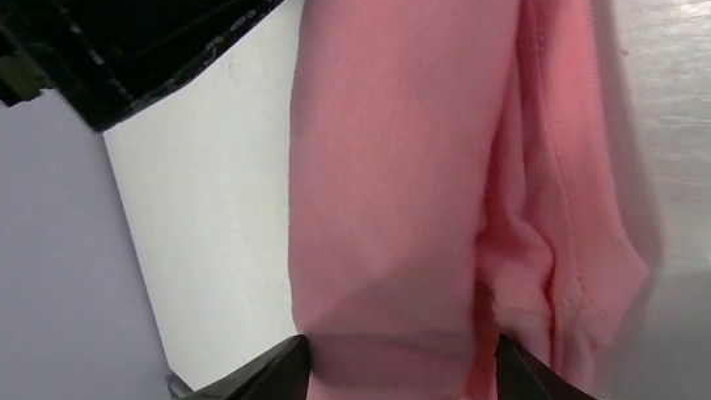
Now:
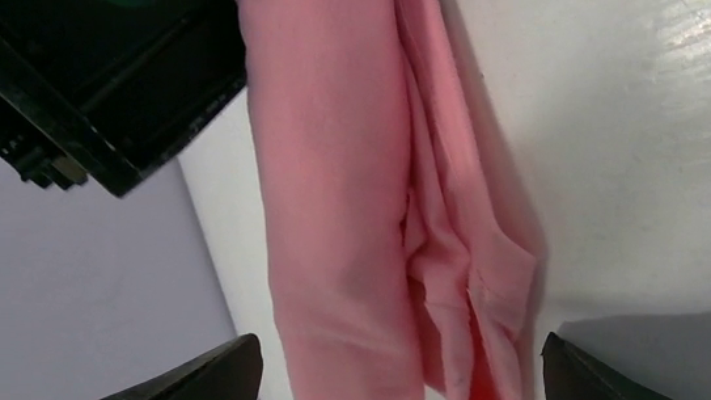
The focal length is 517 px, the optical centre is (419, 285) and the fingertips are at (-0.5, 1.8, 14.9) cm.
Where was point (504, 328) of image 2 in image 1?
[593, 340]
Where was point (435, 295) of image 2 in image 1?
[514, 299]
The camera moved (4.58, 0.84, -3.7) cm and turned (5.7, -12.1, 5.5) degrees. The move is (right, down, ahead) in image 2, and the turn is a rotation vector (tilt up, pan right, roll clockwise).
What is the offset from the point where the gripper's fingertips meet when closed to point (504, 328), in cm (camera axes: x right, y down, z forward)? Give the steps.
In image 1: (593, 340)
Lens distortion: small
Corrected for the turn = (593, 340) rotated by (-5.7, 12.1, -5.5) degrees = (738, 377)
Shift in x = 738 − 504 = 234 px
Pixels from centre = 738 − 419 = 319 px
Depth = (focal length × move right − pixels from centre × move ahead) / shift = (517 × 4.58 − 319 × (-3.7)) / 234 = (2367.86 − (-1180.3)) / 234 = 3548.16 / 234 = 15.2 cm
Right of the camera = (x − centre x) × depth / focal length = (504 − 419) × 15.2 / 517 = 2.5 cm
Down from the camera = (y − centre y) × depth / focal length = (328 − 285) × 15.2 / 517 = 1.3 cm
From the fingertips = (right, down, depth) − fingertips = (2.5, 1.3, 15.2) − (-0.5, 1.8, 14.9) = (3.0, -0.5, 0.3) cm
Would closing now pinch that exact spot? maybe
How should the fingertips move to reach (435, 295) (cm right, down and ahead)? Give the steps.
In image 1: (514, 299)
Lens distortion: small
Corrected for the turn = (514, 299) rotated by (-5.7, 12.1, -5.5) degrees = (638, 338)
Shift in x = 638 − 435 = 203 px
Pixels from centre = 638 − 419 = 219 px
Depth = (focal length × move right − pixels from centre × move ahead) / shift = (517 × 4.58 − 219 × (-3.7)) / 203 = (2367.86 − (-810.3)) / 203 = 3178.16 / 203 = 15.7 cm
Right of the camera = (x − centre x) × depth / focal length = (435 − 419) × 15.7 / 517 = 0.5 cm
Down from the camera = (y − centre y) × depth / focal length = (295 − 285) × 15.7 / 517 = 0.3 cm
From the fingertips = (right, down, depth) − fingertips = (0.5, 0.3, 15.7) − (-0.5, 1.8, 14.9) = (1.0, -1.5, 0.8) cm
Would closing now pinch that exact spot? no
